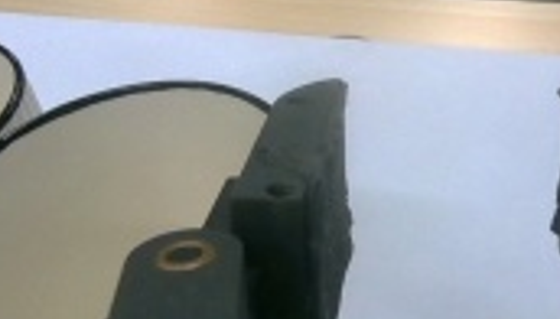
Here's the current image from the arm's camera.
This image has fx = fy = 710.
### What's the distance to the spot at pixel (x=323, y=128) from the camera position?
roughly 91 millimeters

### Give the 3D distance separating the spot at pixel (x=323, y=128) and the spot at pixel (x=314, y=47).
roughly 301 millimeters

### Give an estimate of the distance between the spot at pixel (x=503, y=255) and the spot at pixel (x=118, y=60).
roughly 239 millimeters

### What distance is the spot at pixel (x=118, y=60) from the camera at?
roughly 402 millimeters

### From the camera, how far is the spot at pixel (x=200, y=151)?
roughly 211 millimeters

